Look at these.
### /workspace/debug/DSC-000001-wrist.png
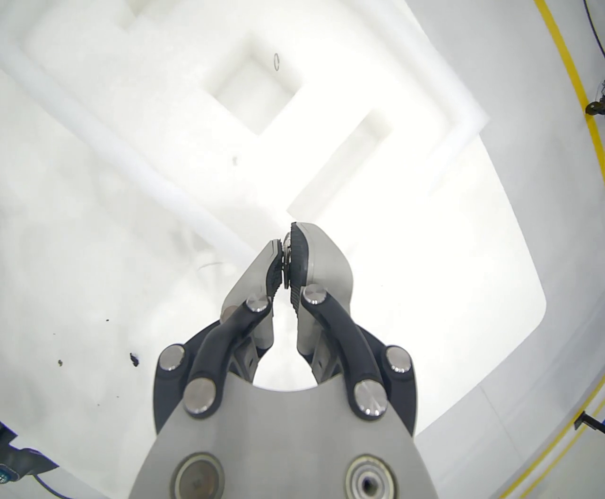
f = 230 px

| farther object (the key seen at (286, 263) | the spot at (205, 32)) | the spot at (205, 32) |
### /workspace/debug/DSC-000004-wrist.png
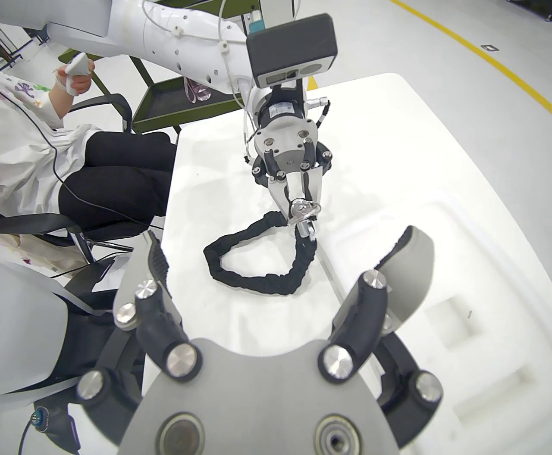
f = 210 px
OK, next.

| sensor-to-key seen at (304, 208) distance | 18.6 cm |
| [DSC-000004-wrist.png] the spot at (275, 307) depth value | 30.6 cm |
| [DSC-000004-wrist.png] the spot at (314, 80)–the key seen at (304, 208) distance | 185.8 cm |
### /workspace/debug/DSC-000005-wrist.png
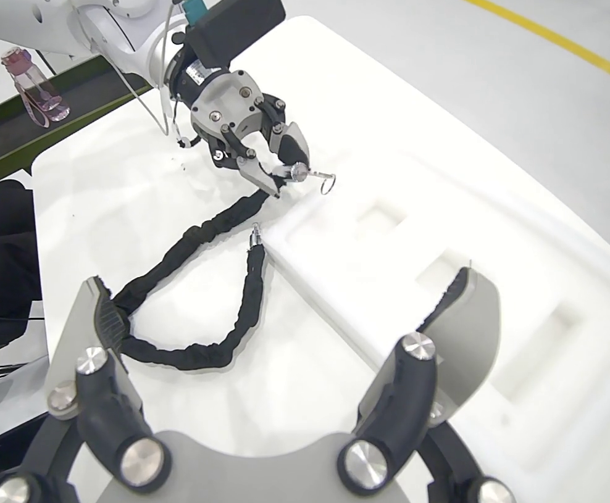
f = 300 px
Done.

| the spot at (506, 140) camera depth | 116.8 cm |
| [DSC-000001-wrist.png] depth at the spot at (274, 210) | 17.7 cm |
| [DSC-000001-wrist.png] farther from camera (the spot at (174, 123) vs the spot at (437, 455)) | the spot at (437, 455) |
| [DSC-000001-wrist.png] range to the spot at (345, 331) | 7.4 cm |
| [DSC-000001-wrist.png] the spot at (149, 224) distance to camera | 19.8 cm |
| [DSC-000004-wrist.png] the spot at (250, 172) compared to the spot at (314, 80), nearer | the spot at (250, 172) |
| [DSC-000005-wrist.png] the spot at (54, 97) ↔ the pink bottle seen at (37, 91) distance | 5.0 cm |
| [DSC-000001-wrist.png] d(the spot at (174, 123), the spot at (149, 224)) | 9.1 cm |
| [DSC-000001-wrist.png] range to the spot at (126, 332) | 21.2 cm |
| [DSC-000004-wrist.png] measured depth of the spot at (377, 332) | 6.4 cm |
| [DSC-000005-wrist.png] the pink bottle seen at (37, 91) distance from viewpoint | 78.7 cm |
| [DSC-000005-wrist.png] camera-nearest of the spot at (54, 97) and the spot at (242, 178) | the spot at (242, 178) |
